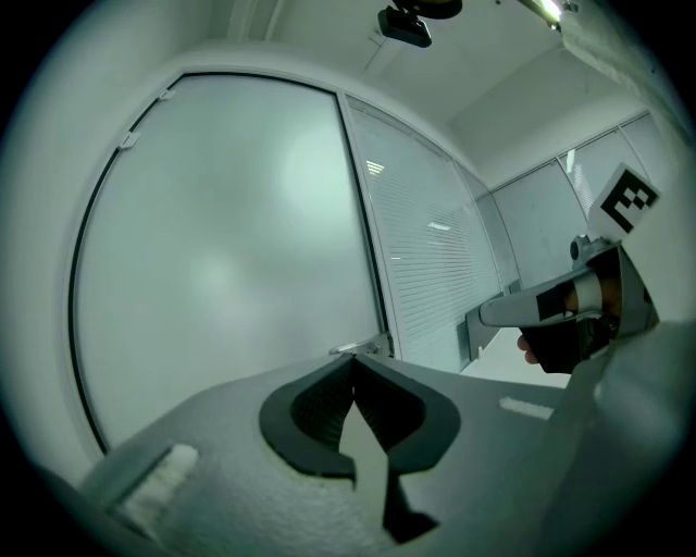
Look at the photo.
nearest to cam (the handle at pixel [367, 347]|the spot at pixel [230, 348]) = spot at pixel [230, 348]
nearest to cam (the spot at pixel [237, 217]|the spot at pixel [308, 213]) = spot at pixel [237, 217]
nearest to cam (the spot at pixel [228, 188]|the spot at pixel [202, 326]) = spot at pixel [202, 326]
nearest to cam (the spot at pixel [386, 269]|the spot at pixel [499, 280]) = spot at pixel [386, 269]
